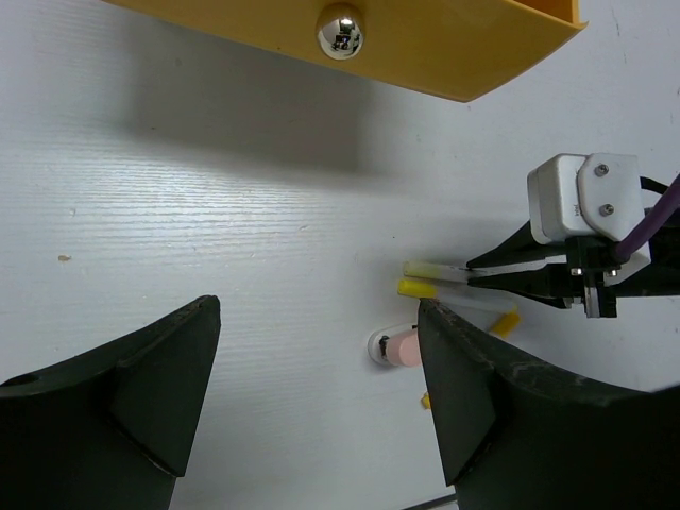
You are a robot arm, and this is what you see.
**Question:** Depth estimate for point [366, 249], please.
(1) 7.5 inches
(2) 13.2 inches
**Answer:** (2)

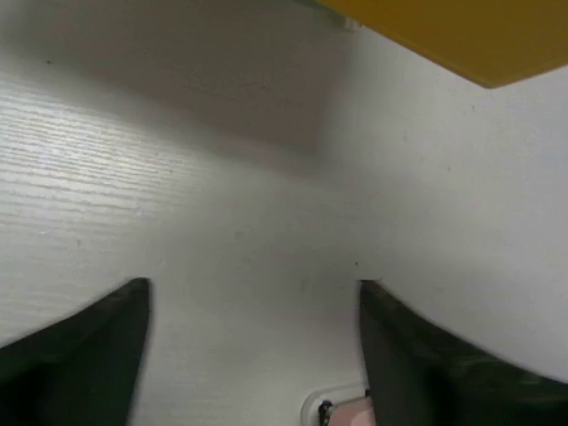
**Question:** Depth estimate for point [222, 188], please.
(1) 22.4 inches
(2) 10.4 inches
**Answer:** (2)

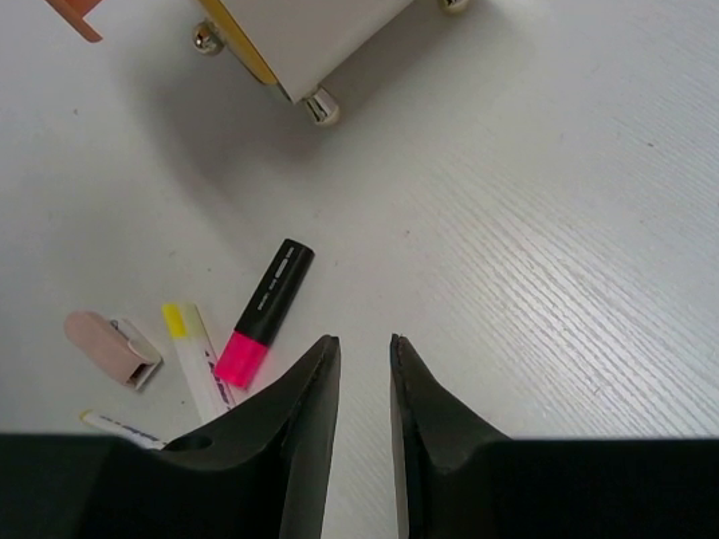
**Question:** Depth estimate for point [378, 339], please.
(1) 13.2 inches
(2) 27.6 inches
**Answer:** (1)

